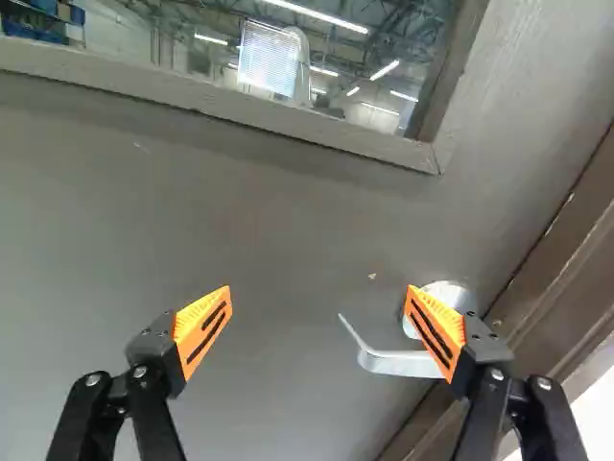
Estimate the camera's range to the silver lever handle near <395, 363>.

194 millimeters

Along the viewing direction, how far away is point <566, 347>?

197 millimeters

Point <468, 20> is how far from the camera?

151 millimeters

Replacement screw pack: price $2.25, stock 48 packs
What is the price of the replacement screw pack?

The replacement screw pack costs $2.25.

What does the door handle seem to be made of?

Shiny metal

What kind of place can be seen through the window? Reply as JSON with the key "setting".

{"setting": "a large indoor space like a warehouse or workshop"}

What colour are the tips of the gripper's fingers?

Orange with black slots

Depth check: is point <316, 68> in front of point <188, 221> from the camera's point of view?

yes

